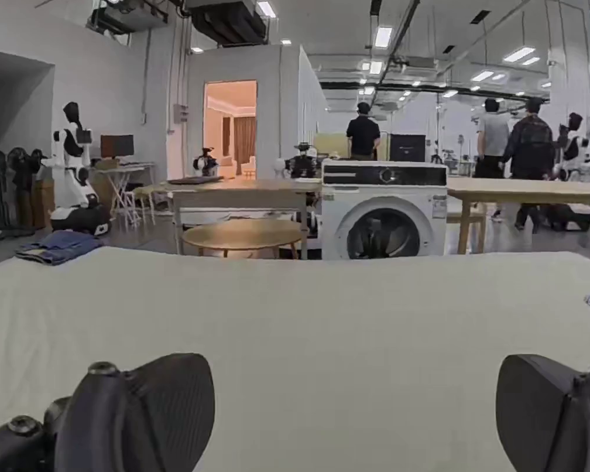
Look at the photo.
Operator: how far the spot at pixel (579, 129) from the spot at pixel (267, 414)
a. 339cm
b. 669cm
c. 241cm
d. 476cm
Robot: d
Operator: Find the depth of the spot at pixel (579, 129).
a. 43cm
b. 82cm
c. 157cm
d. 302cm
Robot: d
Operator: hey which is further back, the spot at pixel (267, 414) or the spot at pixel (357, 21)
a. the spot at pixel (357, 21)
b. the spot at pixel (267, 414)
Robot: a
